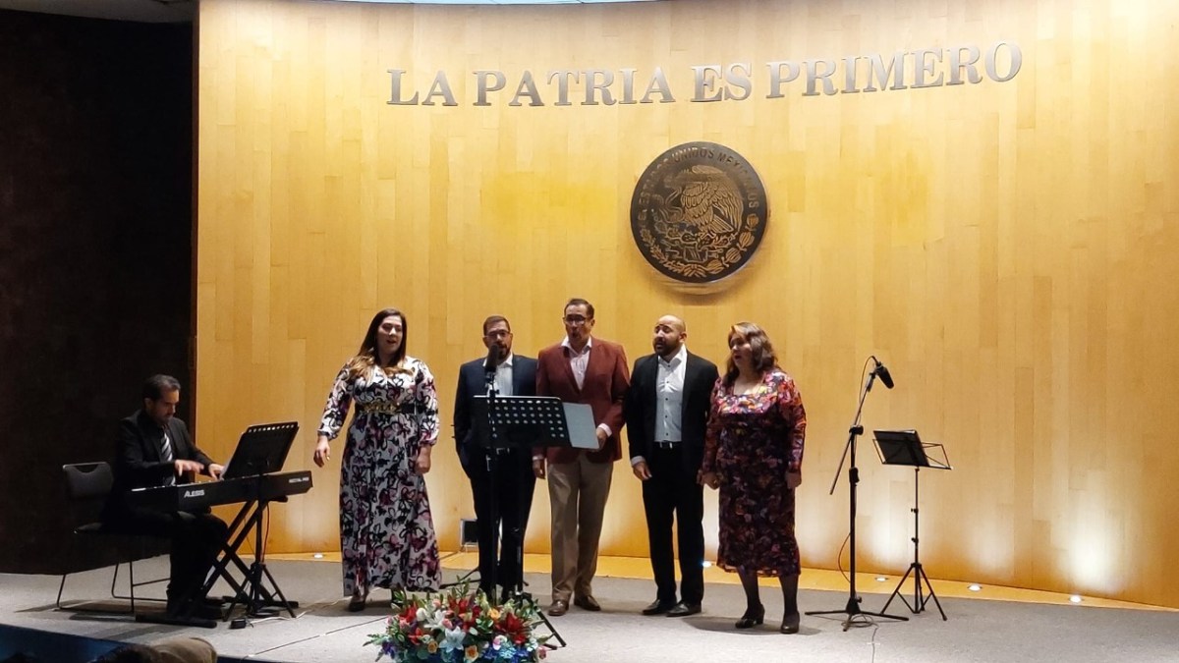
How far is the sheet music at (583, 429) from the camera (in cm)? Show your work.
Endpoints: (577, 403), (585, 449)
Actual size ≈ 18.8 cm
Size in the image = sqrt((585 - 577)^2 + (449 - 403)^2) = 47 px
Focal length ≈ 1290 px
Distance from the camera = focal length * actual size / size in the image = 1290 * 18.8 / 47 = 516.0 cm
